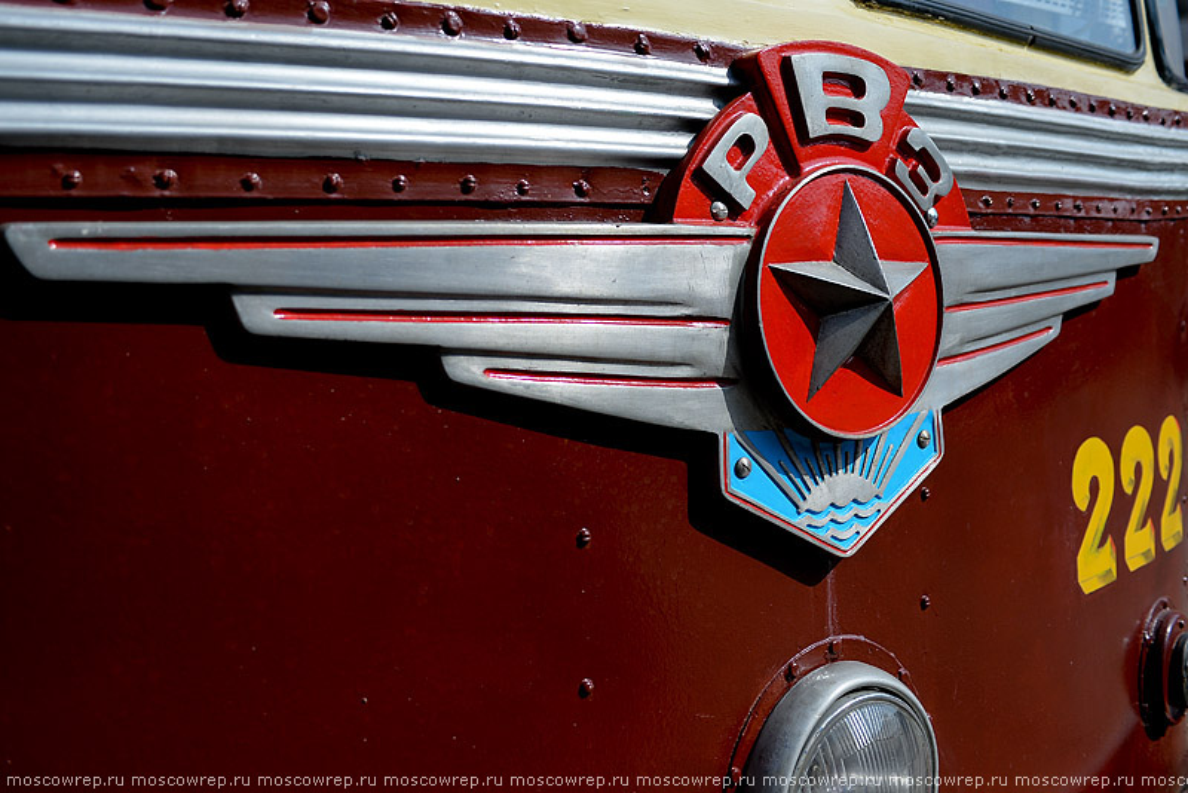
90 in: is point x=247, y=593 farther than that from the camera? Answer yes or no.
no
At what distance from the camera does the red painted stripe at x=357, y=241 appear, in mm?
1356 mm
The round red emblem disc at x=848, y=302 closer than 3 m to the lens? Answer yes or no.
yes
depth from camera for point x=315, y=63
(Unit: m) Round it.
1.34 m
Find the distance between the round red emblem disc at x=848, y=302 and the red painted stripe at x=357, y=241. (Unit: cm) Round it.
48 cm
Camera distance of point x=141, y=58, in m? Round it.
1.28 m
